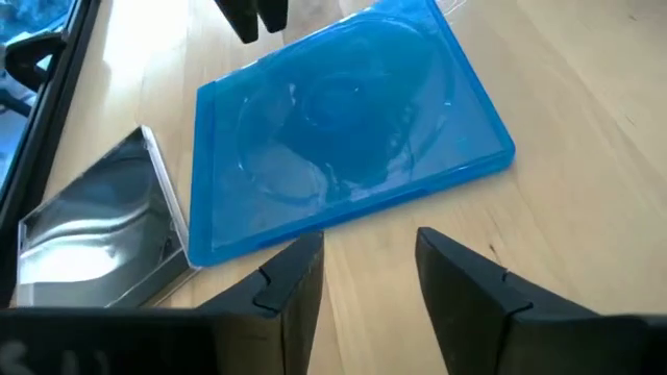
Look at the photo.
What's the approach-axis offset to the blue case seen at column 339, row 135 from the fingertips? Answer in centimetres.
About 9.5cm, forward only.
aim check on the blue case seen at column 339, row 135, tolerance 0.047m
Yes.
